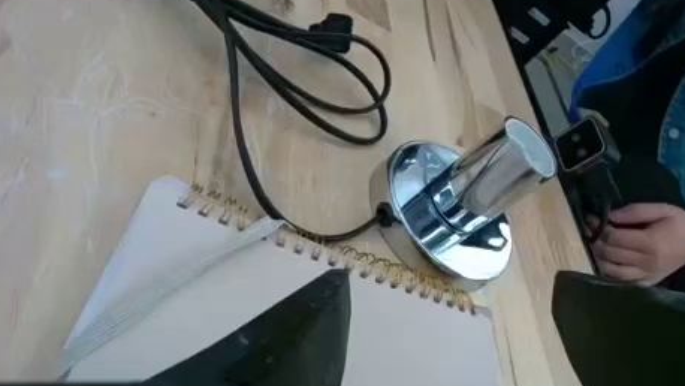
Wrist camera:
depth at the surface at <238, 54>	23.6 cm.
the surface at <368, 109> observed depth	26.3 cm.
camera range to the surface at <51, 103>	17.4 cm.
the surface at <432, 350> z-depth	19.5 cm.
